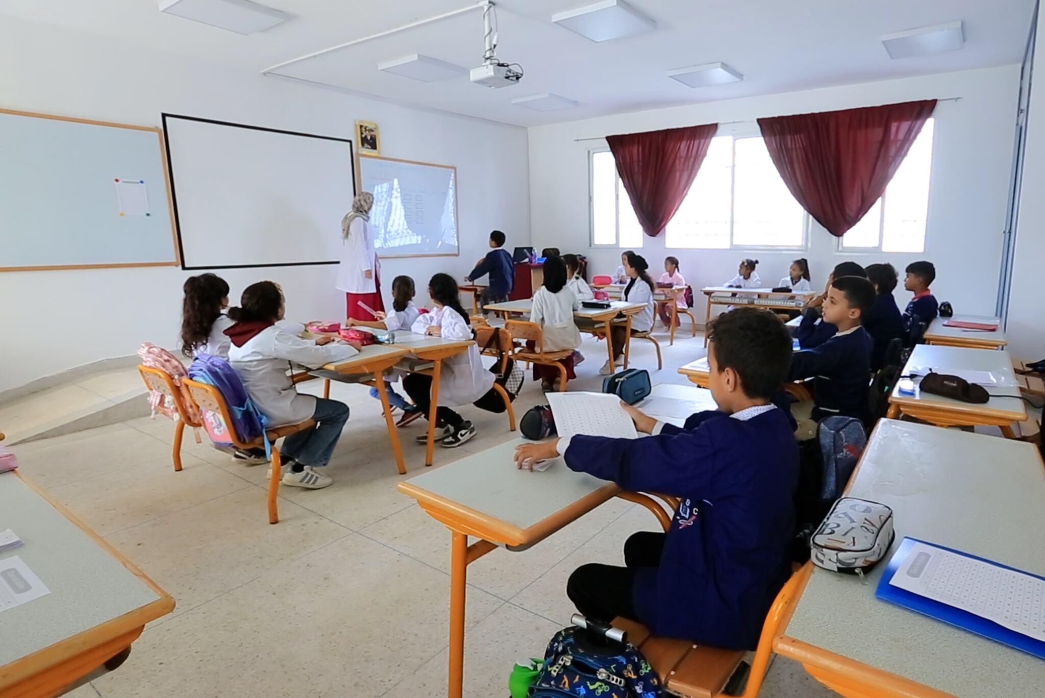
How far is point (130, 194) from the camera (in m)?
5.125
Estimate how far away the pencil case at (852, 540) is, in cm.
101.1
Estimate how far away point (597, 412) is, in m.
1.491
